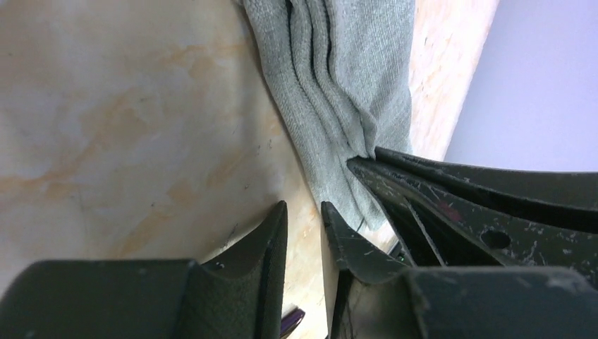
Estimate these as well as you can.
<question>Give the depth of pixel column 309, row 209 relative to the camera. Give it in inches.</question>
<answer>7.1</answer>
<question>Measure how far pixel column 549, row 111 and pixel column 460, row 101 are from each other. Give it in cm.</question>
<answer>17.9</answer>
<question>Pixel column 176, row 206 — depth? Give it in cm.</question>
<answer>9.7</answer>
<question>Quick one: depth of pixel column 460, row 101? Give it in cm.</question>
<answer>53.6</answer>
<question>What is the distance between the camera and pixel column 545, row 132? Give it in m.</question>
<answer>0.573</answer>
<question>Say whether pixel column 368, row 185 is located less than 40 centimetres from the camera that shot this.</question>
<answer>yes</answer>
